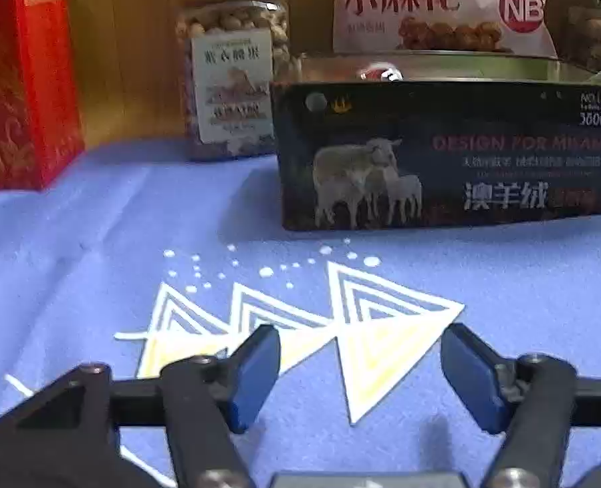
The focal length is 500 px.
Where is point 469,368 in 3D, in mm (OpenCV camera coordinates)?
(40, 31, 114)

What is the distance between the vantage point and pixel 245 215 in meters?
0.291

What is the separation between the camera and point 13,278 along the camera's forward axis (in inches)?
9.60

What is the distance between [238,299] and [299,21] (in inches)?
12.42

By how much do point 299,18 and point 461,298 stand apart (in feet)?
1.096

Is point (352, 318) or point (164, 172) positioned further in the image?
point (164, 172)

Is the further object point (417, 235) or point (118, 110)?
point (118, 110)

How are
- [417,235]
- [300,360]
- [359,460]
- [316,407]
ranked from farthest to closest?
[417,235] > [300,360] > [316,407] > [359,460]

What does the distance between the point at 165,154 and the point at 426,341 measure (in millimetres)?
300

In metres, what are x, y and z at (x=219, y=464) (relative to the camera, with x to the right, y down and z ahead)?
(-0.012, 0.032, 0.067)

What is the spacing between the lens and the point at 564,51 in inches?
15.70

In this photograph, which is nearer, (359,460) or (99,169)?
(359,460)

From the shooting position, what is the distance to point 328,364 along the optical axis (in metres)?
0.185

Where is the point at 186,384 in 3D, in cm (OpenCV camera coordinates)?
(-2.3, 2.7, 9.2)

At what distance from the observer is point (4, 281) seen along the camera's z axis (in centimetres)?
24.0

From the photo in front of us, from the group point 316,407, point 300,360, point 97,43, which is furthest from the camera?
point 97,43

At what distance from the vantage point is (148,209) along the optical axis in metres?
0.309

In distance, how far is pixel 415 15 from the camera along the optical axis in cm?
36.7

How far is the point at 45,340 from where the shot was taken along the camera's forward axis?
197 mm

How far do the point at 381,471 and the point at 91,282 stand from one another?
16.9 cm

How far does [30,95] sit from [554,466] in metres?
0.407

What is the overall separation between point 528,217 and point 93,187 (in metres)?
0.300

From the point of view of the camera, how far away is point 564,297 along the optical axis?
7.85 inches
